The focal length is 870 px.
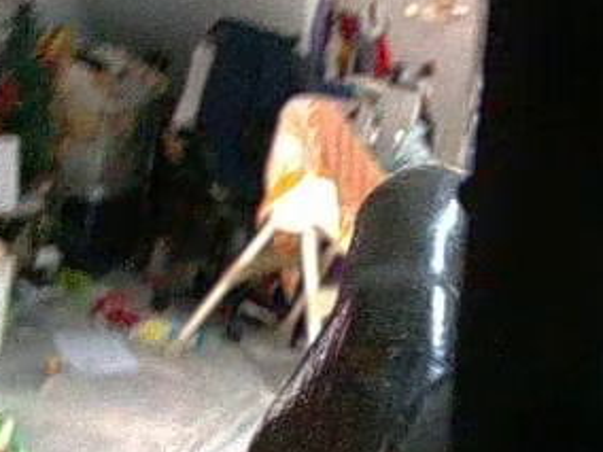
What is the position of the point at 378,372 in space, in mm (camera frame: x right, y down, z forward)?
(6, 12, 70)

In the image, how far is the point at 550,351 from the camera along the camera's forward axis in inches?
2.06

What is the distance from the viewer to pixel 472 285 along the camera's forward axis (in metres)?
0.054

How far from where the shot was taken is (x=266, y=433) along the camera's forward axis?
73 mm

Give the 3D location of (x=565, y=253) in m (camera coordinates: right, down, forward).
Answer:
(0.016, 0.002, 0.050)

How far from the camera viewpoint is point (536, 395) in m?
0.054

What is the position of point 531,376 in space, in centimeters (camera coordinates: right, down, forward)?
(1.5, 1.0, 5.3)

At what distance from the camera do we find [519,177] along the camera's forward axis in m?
0.050

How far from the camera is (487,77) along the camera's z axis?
4.9cm

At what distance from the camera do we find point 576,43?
0.151 ft

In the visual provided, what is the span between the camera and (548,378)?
0.053 m

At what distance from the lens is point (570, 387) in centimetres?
5.3
